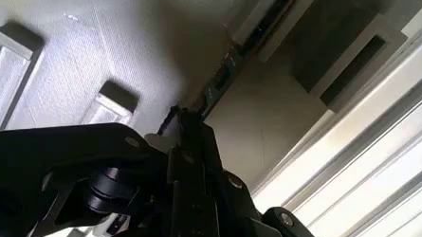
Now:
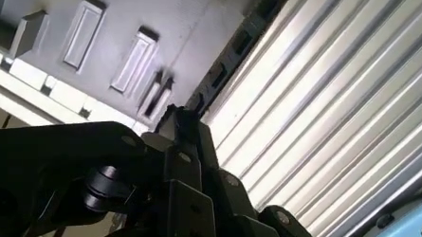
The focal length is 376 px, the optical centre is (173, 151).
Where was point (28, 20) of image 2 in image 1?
out of view
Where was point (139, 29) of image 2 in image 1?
[103, 88]
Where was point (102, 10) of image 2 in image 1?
[35, 50]
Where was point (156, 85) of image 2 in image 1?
hidden
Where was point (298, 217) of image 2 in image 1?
out of view
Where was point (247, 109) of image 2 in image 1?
hidden
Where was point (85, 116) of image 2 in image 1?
hidden
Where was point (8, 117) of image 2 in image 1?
out of view
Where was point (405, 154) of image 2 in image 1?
out of view
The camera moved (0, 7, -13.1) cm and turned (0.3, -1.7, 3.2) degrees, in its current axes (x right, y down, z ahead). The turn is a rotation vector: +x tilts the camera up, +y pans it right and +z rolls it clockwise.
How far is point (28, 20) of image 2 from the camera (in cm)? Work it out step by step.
Same point in image 1: out of view, so can't triangulate
Depth ~ 26.8 cm
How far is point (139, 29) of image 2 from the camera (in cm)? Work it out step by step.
Same point in image 1: (103, 88)
Lens distortion: small
Without the rotation = (103, 88) rotated by (-0.3, 1.7, -3.2) degrees = (111, 94)
Disparity in y = 94 - 29 = 65 px
Pixels from centre = 94 - 151 = -57 px
Depth = (focal length * move down - pixels from centre * move ahead) / disparity = (376 * 7 - (-57) * (-13.1)) / 65 = (2632 - 746.7) / 65 = 1885.3 / 65 = 29.0 cm
